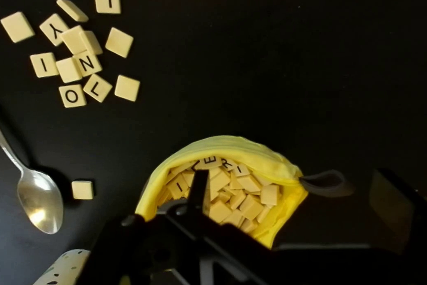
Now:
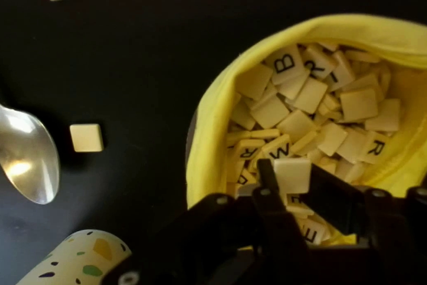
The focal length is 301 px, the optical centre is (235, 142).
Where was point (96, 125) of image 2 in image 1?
[90, 182]
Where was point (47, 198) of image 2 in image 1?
[53, 231]
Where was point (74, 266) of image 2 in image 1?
[69, 277]
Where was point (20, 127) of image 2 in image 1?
[39, 185]
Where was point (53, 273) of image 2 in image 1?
[56, 282]
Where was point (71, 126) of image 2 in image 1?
[73, 182]
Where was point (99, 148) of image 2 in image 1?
[90, 197]
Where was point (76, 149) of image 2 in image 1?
[75, 197]
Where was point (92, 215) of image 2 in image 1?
[82, 238]
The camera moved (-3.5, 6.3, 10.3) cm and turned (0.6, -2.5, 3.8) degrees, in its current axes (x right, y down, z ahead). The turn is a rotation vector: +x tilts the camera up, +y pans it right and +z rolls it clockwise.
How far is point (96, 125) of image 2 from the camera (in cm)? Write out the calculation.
Same point in image 1: (90, 182)
Lens distortion: small
With the camera's turn undone = (90, 182) rotated by (-0.6, 2.5, -3.8) degrees = (109, 193)
Disparity in y = 193 - 125 = 68 px
Pixels from centre = 193 - 142 = 51 px
Depth = (focal length * move down - pixels from centre * move ahead) / disparity = (301 * 6.3 - 51 * 10.3) / 68 = (1896.3 - 525.3) / 68 = 1371 / 68 = 20.2 cm
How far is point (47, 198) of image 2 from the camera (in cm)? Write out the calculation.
Same point in image 1: (53, 231)
Lens distortion: small
With the camera's turn undone = (53, 231) rotated by (-0.6, 2.5, -3.8) degrees = (76, 243)
Disparity in y = 243 - 198 = 45 px
Pixels from centre = 243 - 142 = 101 px
Depth = (focal length * move down - pixels from centre * move ahead) / disparity = (301 * 6.3 - 101 * 10.3) / 45 = (1896.3 - 1040.3) / 45 = 856 / 45 = 19.0 cm
